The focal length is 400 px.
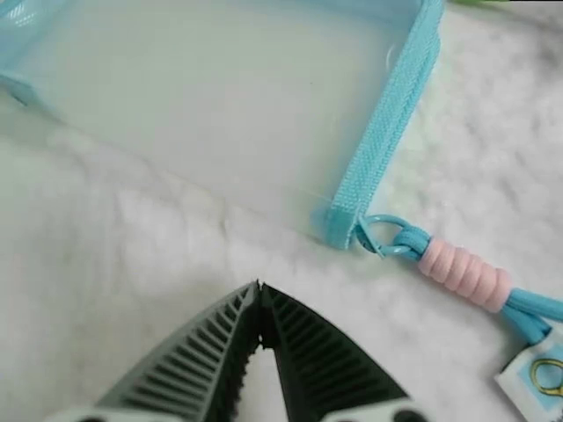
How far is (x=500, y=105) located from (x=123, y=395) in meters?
0.20

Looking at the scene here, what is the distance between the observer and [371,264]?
17.4 centimetres

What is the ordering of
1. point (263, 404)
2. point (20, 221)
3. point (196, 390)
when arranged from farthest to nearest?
point (20, 221), point (263, 404), point (196, 390)

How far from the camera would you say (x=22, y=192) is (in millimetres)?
218

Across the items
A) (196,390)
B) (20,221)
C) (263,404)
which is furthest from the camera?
(20,221)

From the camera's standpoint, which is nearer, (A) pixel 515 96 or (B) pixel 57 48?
(A) pixel 515 96

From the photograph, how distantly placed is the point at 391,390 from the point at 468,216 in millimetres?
114

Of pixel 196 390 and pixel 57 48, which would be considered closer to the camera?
pixel 196 390

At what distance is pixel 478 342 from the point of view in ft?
0.52

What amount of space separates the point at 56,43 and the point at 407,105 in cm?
21.9

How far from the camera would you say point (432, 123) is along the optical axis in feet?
0.64

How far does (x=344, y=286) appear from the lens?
0.17m

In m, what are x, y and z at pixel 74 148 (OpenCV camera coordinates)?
(-0.115, -0.038, 0.221)

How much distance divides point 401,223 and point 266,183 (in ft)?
0.22

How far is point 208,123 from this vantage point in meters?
0.21

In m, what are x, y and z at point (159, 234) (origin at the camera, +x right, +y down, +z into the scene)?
(-0.060, 0.009, 0.196)

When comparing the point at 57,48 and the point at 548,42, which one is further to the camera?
the point at 57,48

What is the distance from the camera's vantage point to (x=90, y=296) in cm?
19.1

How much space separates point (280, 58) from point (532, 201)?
143mm

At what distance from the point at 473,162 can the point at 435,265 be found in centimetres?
5.7

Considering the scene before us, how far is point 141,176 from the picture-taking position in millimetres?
208

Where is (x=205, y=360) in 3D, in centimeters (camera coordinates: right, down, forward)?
(-1.8, 3.4, 9.5)

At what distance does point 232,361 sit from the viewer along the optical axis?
0.10m
